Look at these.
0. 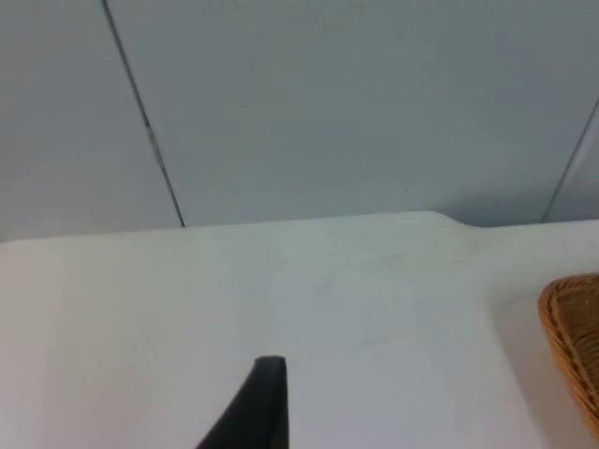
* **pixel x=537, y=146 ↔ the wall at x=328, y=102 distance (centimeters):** 21.5
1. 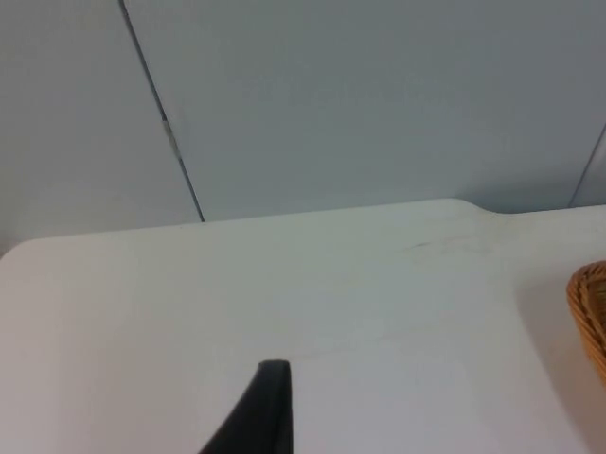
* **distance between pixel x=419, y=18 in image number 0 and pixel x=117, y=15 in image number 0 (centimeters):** 21.5
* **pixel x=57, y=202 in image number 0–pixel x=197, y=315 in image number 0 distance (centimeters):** 17.5
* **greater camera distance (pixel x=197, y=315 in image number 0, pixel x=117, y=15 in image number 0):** pixel x=197, y=315 in image number 0
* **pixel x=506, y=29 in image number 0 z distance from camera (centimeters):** 43.9
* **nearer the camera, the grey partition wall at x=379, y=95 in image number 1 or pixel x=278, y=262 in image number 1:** grey partition wall at x=379, y=95 in image number 1
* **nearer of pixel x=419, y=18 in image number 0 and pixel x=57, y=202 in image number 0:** pixel x=419, y=18 in image number 0
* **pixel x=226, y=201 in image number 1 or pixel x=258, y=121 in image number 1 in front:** pixel x=258, y=121 in image number 1
